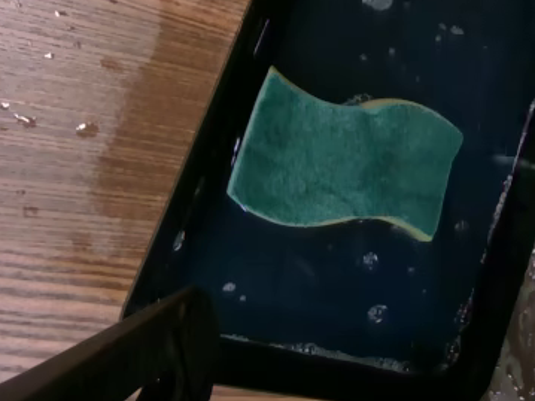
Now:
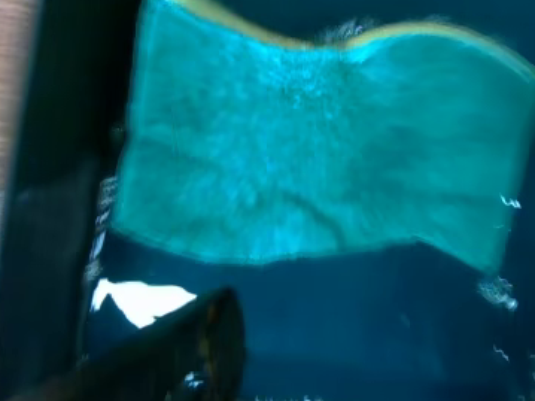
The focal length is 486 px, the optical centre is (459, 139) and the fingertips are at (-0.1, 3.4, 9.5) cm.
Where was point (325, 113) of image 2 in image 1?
[355, 140]
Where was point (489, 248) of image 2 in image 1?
[433, 226]
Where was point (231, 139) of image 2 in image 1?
[297, 153]
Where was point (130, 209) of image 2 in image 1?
[237, 188]
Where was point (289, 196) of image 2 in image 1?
[325, 187]
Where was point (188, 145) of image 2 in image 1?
[273, 154]
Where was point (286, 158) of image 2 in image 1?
[328, 165]
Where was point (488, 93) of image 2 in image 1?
[434, 137]
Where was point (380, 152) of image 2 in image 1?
[378, 165]
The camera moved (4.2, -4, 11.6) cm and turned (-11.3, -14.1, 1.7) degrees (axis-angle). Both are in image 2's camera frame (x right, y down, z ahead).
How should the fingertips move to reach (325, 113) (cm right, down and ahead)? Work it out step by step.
Match in image 1: (355, 140)
Lens distortion: small
With the camera's turn undone = (355, 140) rotated by (11.3, 14.1, -1.7) degrees = (474, 45)
Parallax in x = 474 - 325 = 149 px
Pixels from centre = 474 - 459 = 15 px
Depth = (focal length · move right - pixels from centre · move ahead) / parallax = (486 · 4.2 - 15 · 11.6) / 149 = (2041.2 - 174) / 149 = 1867.2 / 149 = 12.5 cm
Right of the camera = (x - centre x) · depth / focal length = (325 - 459) · 12.5 / 486 = -3.4 cm
Down from the camera = (y - centre y) · depth / focal length = (113 - 139) · 12.5 / 486 = -0.7 cm
Offset = (right, down, depth) - fingertips = (-3.4, -0.7, 12.5) - (-0.1, 3.4, 9.5) = (-3.3, -4.1, 3.0) cm
Would the fingertips close on that exact spot? no
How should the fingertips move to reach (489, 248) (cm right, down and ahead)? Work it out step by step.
Match in image 1: (433, 226)
Lens distortion: small
With the camera's turn undone = (433, 226) rotated by (11.3, 14.1, -1.7) degrees = (555, 128)
Parallax in y = 128 - 248 = -120 px
Pixels from centre = 128 - 139 = -11 px
Depth = (focal length · move down - pixels from centre · move ahead) / parallax = (486 · (-4) - (-11) · 11.6) / (-120) = (-1944 - (-127.6)) / (-120) = -1816.4 / (-120) = 15.1 cm
Right of the camera = (x - centre x) · depth / focal length = (489 - 459) · 15.1 / 486 = 0.9 cm
Down from the camera = (y - centre y) · depth / focal length = (248 - 139) · 15.1 / 486 = 3.4 cm
Offset = (right, down, depth) - fingertips = (0.9, 3.4, 15.1) - (-0.1, 3.4, 9.5) = (1.0, 0.0, 5.6) cm
Would the fingertips close on that exact spot? no
